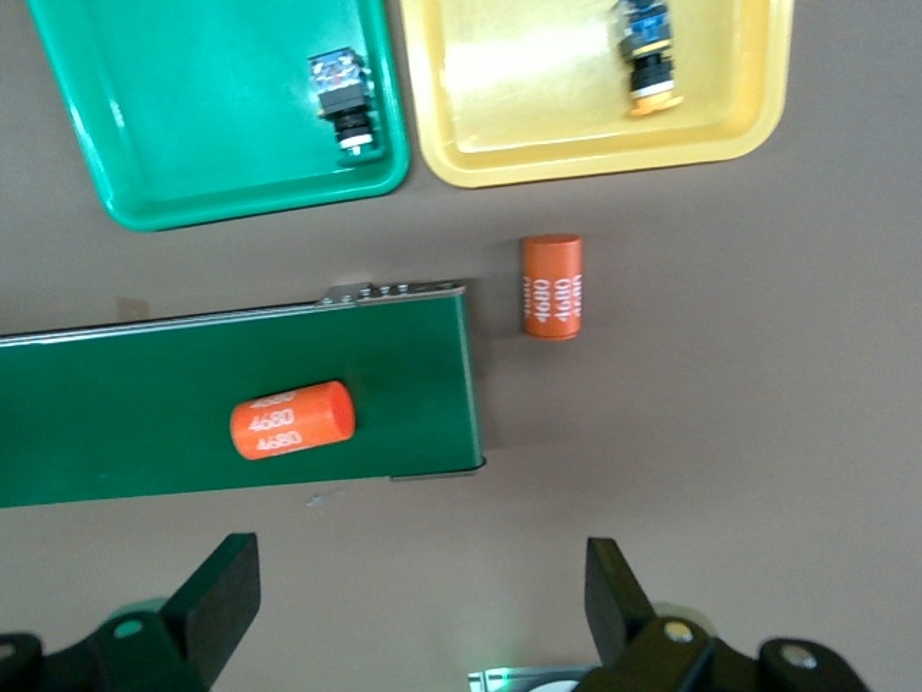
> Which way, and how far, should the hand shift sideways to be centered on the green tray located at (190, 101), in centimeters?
20.3 left
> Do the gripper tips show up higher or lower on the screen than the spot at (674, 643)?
higher
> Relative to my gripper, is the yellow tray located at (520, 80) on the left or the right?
right
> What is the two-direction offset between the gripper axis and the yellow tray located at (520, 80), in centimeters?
5.6 right; 23.3 up
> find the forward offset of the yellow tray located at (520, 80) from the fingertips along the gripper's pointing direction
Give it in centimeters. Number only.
28.8
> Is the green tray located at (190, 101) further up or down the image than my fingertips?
up
